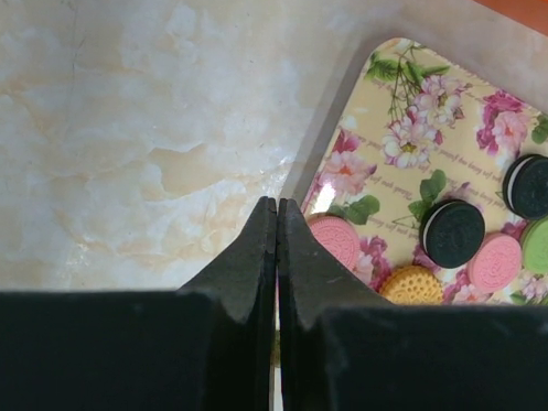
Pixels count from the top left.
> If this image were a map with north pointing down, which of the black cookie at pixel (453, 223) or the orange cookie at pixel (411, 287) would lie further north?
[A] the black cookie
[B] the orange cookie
[B] the orange cookie
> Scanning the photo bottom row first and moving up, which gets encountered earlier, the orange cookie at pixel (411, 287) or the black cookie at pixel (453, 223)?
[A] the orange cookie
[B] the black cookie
[A] the orange cookie
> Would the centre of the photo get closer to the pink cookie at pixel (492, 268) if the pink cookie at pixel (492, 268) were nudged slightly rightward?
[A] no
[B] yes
[A] no
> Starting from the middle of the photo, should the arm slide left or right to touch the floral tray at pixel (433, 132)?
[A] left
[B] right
[B] right
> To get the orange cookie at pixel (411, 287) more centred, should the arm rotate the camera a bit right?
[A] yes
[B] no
[A] yes
